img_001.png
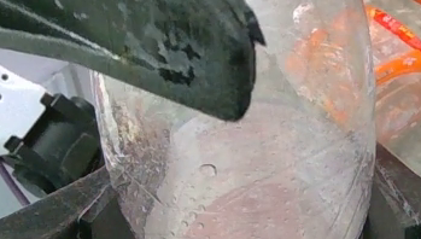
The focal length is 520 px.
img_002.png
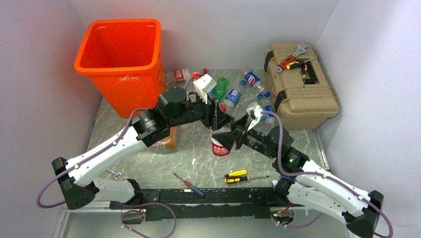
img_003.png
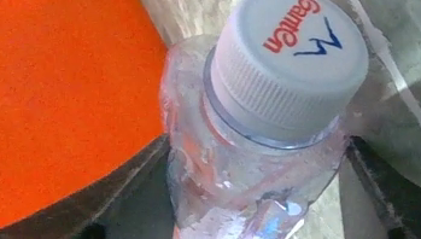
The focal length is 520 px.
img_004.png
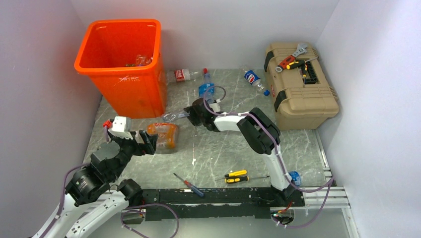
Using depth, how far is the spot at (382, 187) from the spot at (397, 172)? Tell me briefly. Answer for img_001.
Straight line: 0.3 inches.
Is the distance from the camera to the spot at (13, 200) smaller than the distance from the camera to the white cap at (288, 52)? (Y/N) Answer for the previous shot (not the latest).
N
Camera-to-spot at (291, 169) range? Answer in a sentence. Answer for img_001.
Its depth is about 3.5 inches.
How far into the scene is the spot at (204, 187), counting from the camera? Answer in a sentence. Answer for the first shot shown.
I'd estimate 3.6 inches.
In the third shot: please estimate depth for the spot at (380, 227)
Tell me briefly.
Looks like 3.3 inches.
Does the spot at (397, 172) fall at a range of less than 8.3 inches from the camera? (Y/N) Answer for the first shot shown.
Y
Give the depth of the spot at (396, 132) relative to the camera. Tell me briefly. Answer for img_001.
Maybe 18.3 inches.
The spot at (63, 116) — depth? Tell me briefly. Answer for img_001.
Close to 19.4 inches.
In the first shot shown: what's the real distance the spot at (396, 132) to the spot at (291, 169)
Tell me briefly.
Roughly 15.9 inches in a straight line.
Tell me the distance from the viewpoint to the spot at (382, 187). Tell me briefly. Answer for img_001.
3.9 inches from the camera.
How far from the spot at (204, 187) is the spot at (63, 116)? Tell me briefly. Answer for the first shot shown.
Approximately 16.6 inches.
